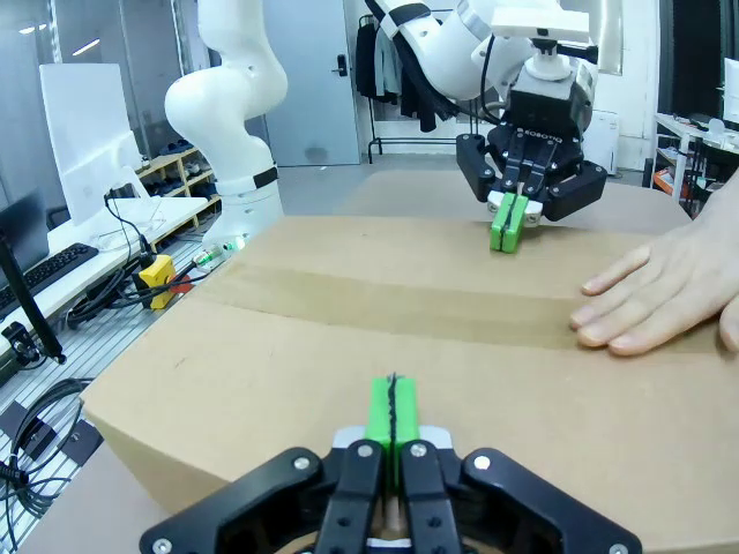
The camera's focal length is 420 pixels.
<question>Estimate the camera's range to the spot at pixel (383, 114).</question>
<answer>373.3cm</answer>
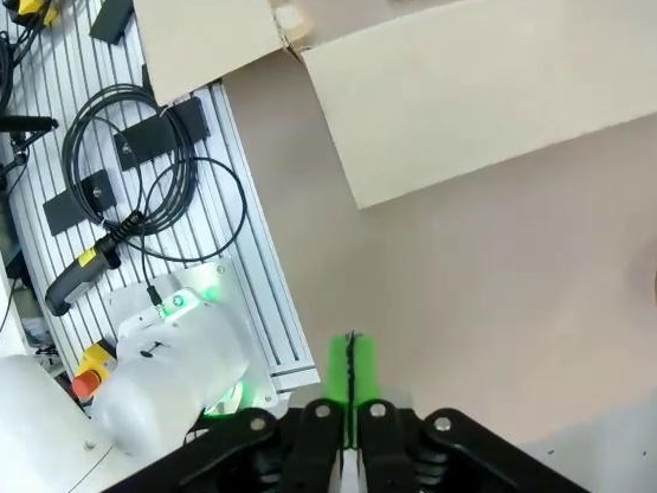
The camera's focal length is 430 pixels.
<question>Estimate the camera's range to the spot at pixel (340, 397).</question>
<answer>11.1cm</answer>
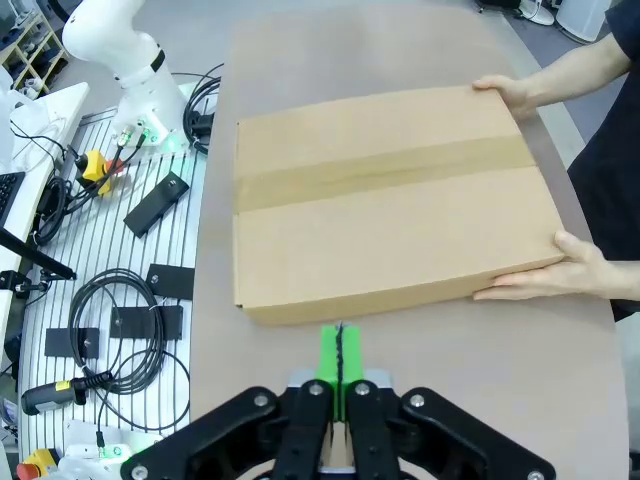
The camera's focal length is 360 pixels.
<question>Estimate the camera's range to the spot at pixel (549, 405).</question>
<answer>35.9cm</answer>
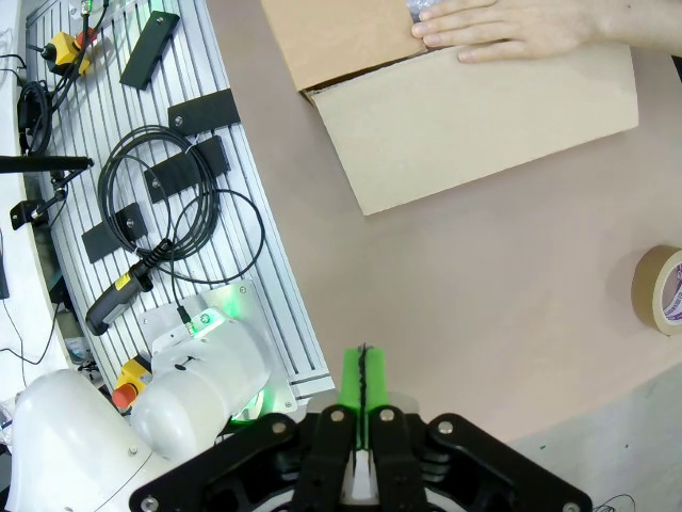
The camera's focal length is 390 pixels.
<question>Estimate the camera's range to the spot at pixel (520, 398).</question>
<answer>43.1cm</answer>
